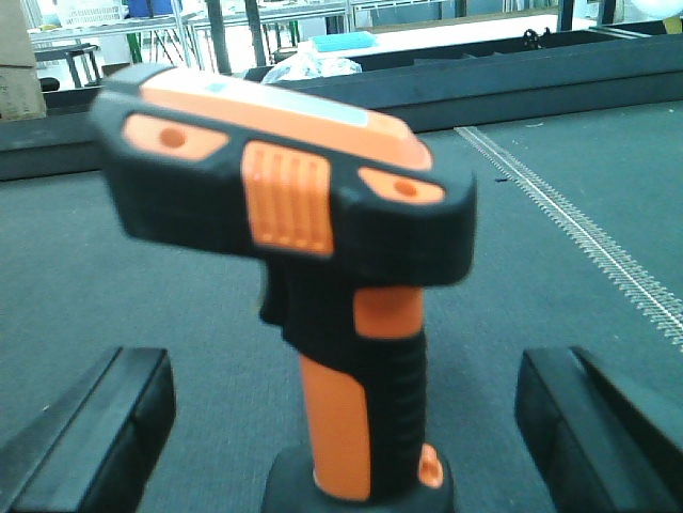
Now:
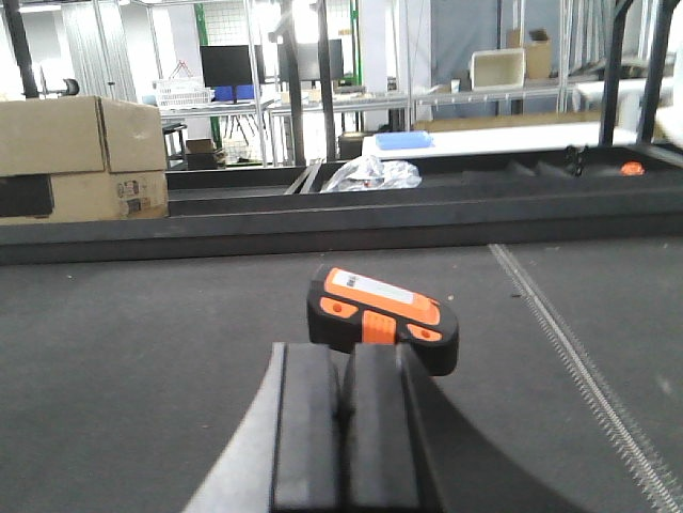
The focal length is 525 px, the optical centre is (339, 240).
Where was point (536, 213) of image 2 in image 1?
[513, 81]
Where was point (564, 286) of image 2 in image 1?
[560, 165]
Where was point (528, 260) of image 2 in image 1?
[508, 139]
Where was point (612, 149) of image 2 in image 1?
[572, 33]
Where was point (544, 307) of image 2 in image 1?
[541, 190]
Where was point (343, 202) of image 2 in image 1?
hidden
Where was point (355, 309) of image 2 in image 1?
[223, 140]
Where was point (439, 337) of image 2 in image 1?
[438, 194]
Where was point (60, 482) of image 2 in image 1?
out of view
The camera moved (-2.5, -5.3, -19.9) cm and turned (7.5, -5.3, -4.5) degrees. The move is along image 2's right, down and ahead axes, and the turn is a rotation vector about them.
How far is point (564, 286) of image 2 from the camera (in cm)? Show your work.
Same point in image 1: (560, 165)
Lens distortion: small
Corrected for the turn = (560, 165) rotated by (-7.5, 5.3, 4.5) degrees = (620, 253)
Parallax in x = 620 - 564 = 56 px
Pixels from centre = 620 - 339 = 281 px
Depth = (focal length · move right - pixels from centre · move ahead) / parallax = (525 · (-2.5) - 281 · (-19.9)) / 56 = (-1312.5 - (-5591.9)) / 56 = 4279.4 / 56 = 76.4 cm
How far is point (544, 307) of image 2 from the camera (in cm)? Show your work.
Same point in image 1: (541, 190)
Lens distortion: small
Corrected for the turn = (541, 190) rotated by (-7.5, 5.3, 4.5) degrees = (599, 277)
Parallax in x = 599 - 544 = 55 px
Pixels from centre = 599 - 339 = 260 px
Depth = (focal length · move right - pixels from centre · move ahead) / parallax = (525 · (-2.5) - 260 · (-19.9)) / 55 = (-1312.5 - (-5174)) / 55 = 3861.5 / 55 = 70.2 cm
